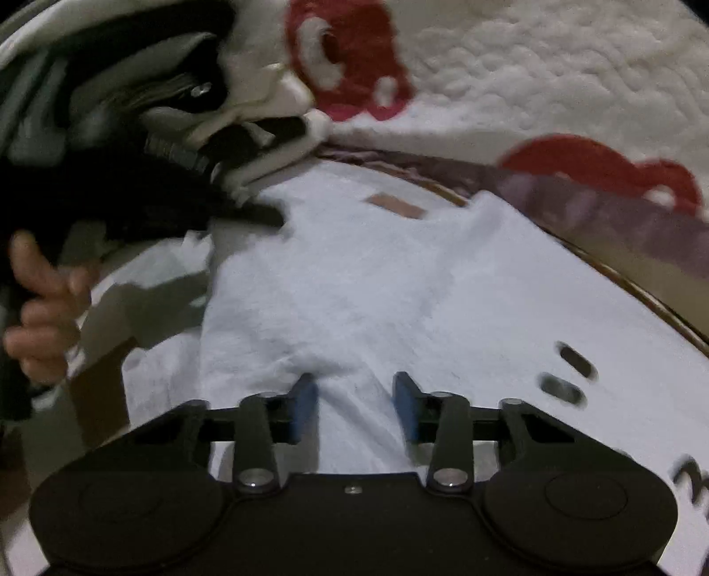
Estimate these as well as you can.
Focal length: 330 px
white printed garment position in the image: (399, 288)
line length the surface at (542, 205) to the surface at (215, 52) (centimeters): 32.6
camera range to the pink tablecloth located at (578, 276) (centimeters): not in the image
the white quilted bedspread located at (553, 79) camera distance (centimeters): 17.8
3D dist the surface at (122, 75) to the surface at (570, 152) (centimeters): 37.8
